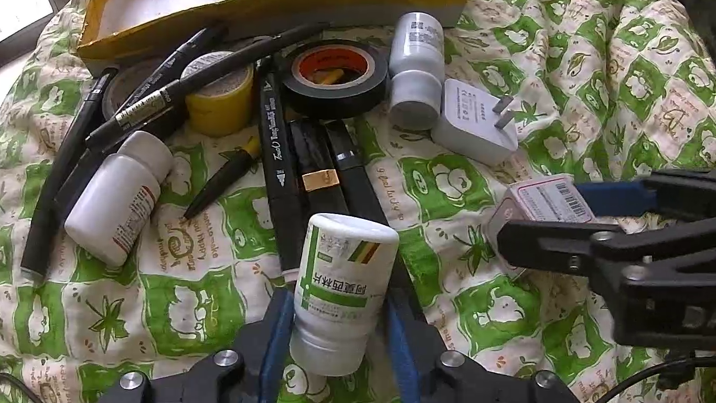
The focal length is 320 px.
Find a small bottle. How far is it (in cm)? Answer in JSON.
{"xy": [115, 204], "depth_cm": 11.5}
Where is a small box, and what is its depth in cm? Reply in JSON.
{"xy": [549, 199], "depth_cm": 12.7}
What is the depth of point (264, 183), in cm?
15.7
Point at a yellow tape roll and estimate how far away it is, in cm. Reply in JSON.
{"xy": [220, 109], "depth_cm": 15.2}
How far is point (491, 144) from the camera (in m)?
0.160
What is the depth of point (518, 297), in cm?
13.2
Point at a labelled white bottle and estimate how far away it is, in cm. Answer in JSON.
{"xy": [348, 254], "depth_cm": 10.0}
